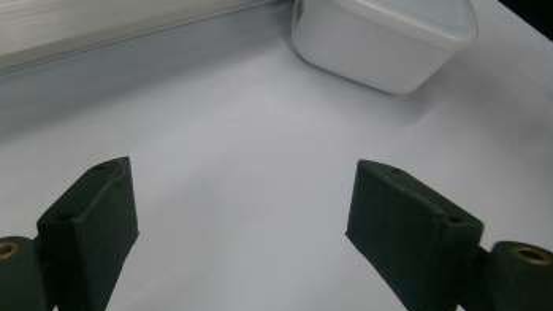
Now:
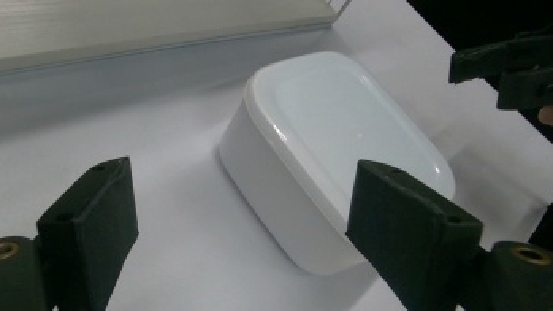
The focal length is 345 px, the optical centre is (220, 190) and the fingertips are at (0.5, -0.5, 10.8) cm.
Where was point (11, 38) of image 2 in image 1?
[0, 37]
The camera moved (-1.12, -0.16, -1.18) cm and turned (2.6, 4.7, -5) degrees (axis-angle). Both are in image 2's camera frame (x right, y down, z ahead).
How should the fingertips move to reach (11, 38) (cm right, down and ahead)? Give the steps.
Same point in image 1: (0, 37)
Lens distortion: small
With the camera's turn undone = (0, 37) rotated by (-2.6, -4.7, 5) degrees = (-22, 27)
Disparity in x = -22 - 11 = -33 px
Pixels from centre = -22 - 220 = -242 px
Depth = (focal length · move right - pixels from centre · move ahead) / disparity = (345 · (-1.12) - (-242) · (-1.18)) / (-33) = (-386.4 - 285.56) / (-33) = -671.96 / (-33) = 20.4 cm
Right of the camera ≈ -12.5 cm
Down from the camera ≈ -9.1 cm
Offset = (right, down, depth) - fingertips = (-12.5, -9.1, 20.4) - (0.5, -0.5, 10.8) = (-13.0, -8.6, 9.6) cm
If I closed now, would that point be between the fingertips? no
